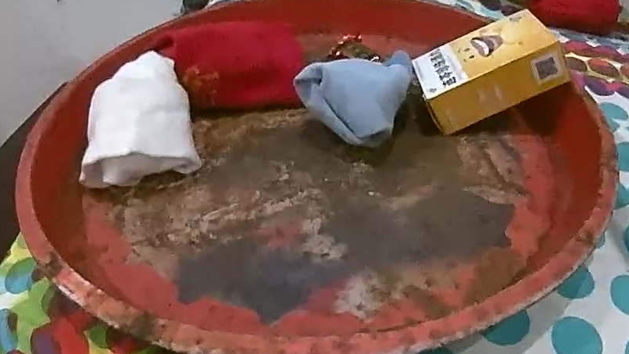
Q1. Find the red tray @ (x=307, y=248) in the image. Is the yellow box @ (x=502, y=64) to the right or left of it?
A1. right

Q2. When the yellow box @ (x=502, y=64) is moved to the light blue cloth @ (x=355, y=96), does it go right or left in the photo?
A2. left

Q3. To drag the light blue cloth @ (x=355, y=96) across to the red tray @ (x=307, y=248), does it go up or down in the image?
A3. down

